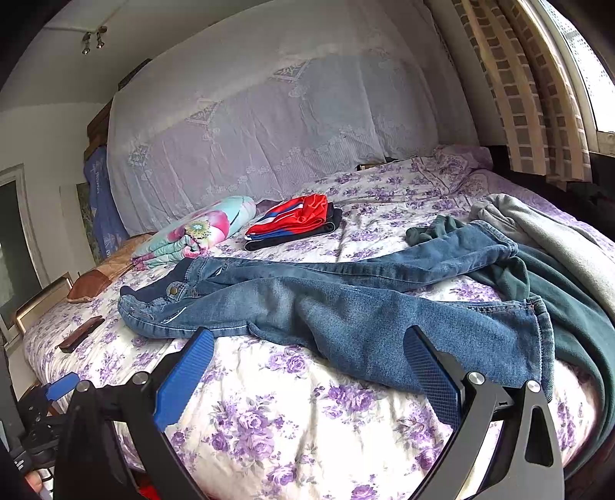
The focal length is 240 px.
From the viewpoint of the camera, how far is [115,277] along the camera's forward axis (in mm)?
723

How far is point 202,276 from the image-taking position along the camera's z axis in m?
0.49

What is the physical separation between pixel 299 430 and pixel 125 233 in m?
1.61

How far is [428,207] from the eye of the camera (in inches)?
23.63

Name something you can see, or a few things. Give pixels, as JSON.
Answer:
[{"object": "dark green garment", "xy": [569, 308]}]

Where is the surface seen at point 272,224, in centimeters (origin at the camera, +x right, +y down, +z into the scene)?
(-10.1, -10.5, 64.3)

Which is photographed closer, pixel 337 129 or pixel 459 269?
pixel 459 269

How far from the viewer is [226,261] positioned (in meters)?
0.51

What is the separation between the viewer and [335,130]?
2.615 ft

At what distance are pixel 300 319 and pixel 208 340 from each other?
0.17m

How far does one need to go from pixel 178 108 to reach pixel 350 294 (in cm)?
121.4

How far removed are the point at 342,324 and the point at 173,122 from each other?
1.22 meters

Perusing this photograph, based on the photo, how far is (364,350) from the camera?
188 mm

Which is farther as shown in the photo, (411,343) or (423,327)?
(423,327)

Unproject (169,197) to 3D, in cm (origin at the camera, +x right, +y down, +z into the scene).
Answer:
(-73.2, -33.7, 105.2)

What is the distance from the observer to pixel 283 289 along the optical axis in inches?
11.00

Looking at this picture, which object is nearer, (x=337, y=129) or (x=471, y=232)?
(x=471, y=232)

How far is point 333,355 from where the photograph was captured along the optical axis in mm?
201
